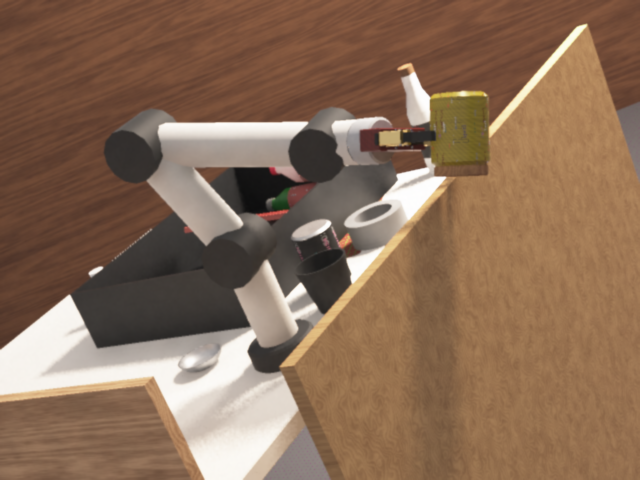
Kindly provide the distance between the cup at (325, 277) and the bowl at (200, 358).
Answer:
0.26m.
Depth of the bowl at (200, 358) from the viewer?
Answer:
1.96m.
the depth at pixel (64, 49)?
Answer:
4.55m.
How far apart are pixel (100, 458) and the jar at (460, 134) in real space, point to point?
Answer:
0.63m.
What depth does the camera see the jar at (460, 134) at?
Answer:
1.53m.
Pixel (408, 131) is less than 1m from camera, true?
Answer:
No.
